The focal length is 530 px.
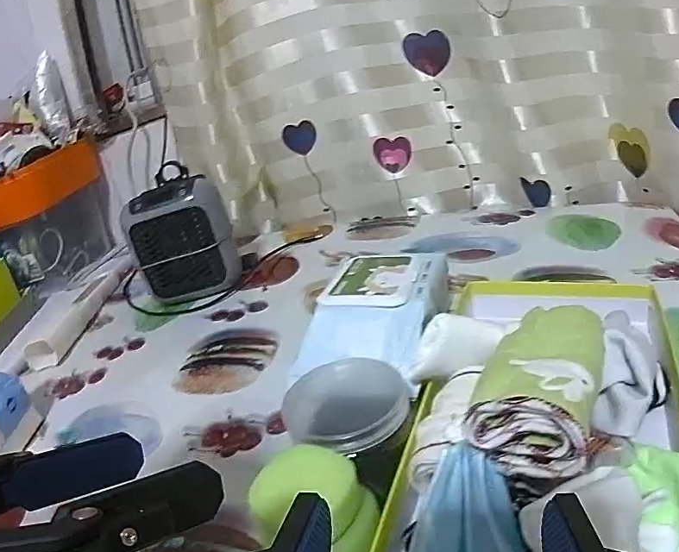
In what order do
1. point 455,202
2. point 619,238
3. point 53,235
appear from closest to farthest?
point 619,238, point 455,202, point 53,235

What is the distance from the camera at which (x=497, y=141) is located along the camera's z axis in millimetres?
661

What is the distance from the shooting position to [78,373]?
51.7cm

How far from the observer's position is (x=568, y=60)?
0.577 metres

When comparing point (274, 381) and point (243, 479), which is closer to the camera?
point (243, 479)

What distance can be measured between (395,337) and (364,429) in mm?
95

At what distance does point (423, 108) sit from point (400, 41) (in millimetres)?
97

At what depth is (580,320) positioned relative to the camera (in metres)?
0.263

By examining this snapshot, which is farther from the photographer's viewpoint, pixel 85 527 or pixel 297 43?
pixel 297 43

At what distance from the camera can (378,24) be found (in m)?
0.638

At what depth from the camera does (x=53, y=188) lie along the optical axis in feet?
2.491

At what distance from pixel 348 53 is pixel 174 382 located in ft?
1.504

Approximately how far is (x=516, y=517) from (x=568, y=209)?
1.657 ft

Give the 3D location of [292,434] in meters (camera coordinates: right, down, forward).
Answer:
(-0.026, 0.080, 0.265)

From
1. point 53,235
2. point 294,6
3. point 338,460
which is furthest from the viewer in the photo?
point 53,235

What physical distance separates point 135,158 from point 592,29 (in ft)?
2.336

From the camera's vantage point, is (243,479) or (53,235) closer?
(243,479)

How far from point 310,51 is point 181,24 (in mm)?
178

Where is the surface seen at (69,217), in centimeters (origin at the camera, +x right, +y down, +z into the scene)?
(-46.5, -11.6, 82.8)

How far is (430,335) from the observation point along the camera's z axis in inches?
11.60

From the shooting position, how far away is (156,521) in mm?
128

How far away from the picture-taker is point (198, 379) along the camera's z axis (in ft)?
1.454

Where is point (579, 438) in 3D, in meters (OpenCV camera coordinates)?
(0.095, 0.063, 0.188)
